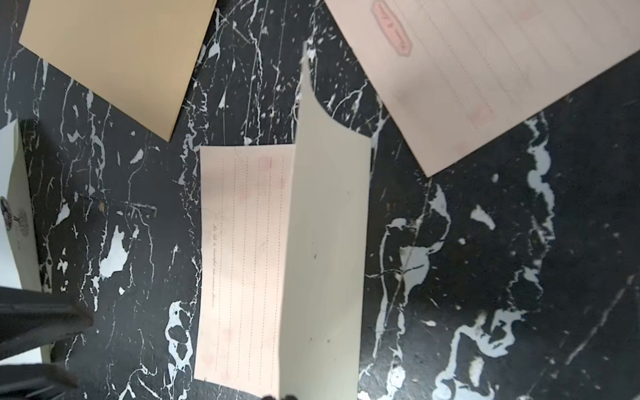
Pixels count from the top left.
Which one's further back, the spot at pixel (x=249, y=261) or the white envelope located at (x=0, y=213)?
the white envelope located at (x=0, y=213)
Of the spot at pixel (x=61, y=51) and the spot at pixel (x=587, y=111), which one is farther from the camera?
the spot at pixel (x=61, y=51)
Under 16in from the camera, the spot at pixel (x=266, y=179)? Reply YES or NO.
YES
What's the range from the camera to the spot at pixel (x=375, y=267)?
6.6in
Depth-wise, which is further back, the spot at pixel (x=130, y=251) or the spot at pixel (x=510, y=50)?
the spot at pixel (x=130, y=251)
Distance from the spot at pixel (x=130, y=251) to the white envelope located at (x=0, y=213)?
6.6in
